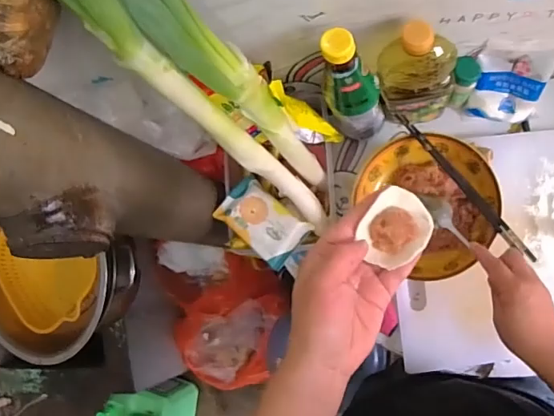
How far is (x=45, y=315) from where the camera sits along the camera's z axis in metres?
0.84

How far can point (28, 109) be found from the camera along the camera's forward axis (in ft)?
1.00

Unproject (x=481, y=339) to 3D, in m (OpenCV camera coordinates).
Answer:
(0.282, 0.184, 0.630)

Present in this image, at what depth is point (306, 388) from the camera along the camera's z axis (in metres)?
0.32

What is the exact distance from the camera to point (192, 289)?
4.086 feet

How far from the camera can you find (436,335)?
0.63m

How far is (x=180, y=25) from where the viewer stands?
1.237ft

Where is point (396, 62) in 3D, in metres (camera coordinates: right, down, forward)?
(0.127, -0.161, 0.517)

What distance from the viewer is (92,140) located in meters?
0.39

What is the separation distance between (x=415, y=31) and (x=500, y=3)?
0.10 metres

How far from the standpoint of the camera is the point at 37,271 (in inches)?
36.32

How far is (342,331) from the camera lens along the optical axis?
0.32 meters

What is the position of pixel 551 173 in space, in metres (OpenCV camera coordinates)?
(0.383, -0.054, 0.618)

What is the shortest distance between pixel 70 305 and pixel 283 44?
2.042 feet
